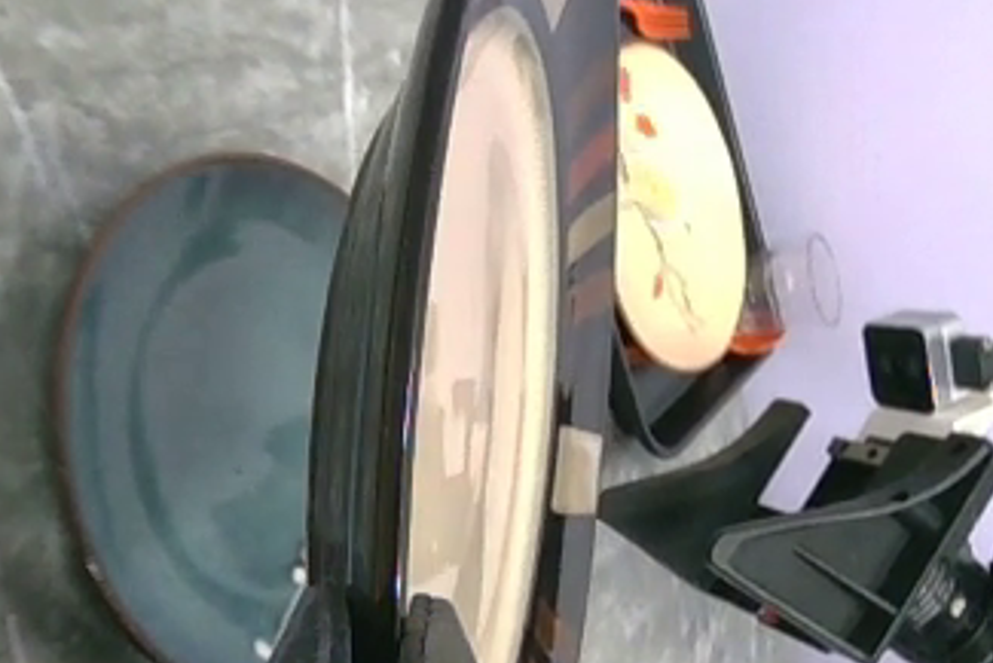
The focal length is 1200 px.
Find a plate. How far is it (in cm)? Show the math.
Pixel: (187, 346)
Edges: (158, 660), (215, 156)
Span in pixels = sqrt((215 - 158)^2 + (660 - 156)^2) = 507 px
Physical span: about 18.2 cm
Depth = focal length * physical span / span in pixels = 1200 * 18.2 / 507 = 43.1 cm
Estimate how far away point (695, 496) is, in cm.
55.3
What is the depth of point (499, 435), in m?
0.246
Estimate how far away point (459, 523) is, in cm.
22.4
